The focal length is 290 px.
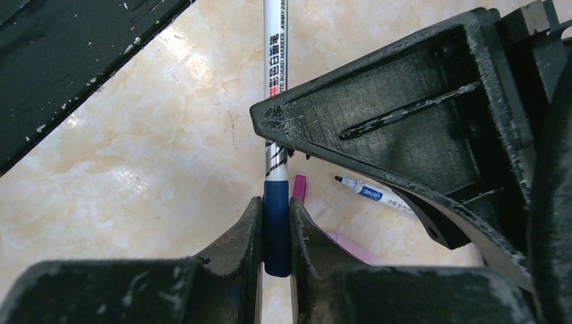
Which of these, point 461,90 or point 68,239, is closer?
point 461,90

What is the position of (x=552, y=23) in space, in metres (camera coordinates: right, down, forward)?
(0.081, -0.042, 0.087)

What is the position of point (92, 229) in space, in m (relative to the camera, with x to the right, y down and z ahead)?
(-0.165, 0.056, 0.247)

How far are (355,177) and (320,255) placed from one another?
24.8cm

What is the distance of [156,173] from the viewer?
0.255m

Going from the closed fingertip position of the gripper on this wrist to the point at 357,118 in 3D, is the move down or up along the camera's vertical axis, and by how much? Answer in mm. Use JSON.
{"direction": "up", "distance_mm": 39}

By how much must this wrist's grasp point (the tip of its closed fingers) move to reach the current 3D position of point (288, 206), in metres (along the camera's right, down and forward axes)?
(0.005, -0.002, -0.019)

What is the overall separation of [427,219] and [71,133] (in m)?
0.261

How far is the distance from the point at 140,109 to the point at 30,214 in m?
0.120

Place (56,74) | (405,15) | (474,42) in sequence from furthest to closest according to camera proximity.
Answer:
(405,15) → (56,74) → (474,42)

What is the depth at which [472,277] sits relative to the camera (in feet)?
0.111

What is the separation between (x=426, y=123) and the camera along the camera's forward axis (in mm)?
116

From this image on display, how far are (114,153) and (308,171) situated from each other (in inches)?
6.97

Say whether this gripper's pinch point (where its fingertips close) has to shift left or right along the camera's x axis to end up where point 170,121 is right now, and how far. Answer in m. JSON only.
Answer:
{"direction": "left", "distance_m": 0.096}

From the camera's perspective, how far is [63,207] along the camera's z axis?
0.778 ft

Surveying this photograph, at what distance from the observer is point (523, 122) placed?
0.101 metres

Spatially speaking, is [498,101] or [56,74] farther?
[56,74]

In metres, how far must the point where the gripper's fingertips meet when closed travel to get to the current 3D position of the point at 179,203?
0.151

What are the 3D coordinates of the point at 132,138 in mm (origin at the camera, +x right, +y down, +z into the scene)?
(-129, -22, 244)

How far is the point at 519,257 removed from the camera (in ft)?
0.345

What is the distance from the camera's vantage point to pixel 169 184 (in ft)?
0.852

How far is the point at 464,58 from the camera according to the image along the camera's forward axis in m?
0.104

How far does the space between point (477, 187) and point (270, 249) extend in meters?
0.088

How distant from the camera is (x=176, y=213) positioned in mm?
267

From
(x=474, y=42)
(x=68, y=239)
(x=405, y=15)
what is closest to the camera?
(x=474, y=42)

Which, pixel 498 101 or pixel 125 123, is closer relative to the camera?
pixel 498 101

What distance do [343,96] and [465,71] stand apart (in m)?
0.044
